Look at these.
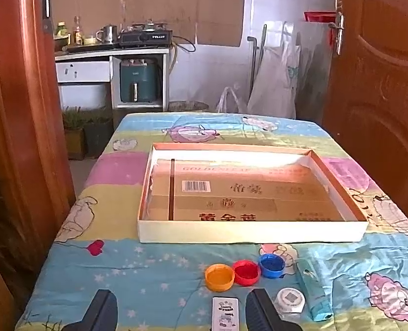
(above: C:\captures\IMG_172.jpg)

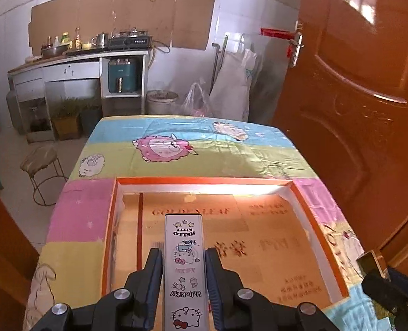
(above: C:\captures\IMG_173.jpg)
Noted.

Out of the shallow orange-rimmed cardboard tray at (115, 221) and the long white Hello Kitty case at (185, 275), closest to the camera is the long white Hello Kitty case.
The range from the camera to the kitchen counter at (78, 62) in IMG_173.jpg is 120 centimetres.
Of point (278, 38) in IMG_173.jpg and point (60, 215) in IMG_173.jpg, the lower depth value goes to point (60, 215) in IMG_173.jpg.
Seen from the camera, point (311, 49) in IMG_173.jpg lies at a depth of 73 centimetres.
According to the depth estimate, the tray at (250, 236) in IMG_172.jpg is 36 centimetres from the camera.
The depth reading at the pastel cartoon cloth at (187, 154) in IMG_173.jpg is 43 centimetres.
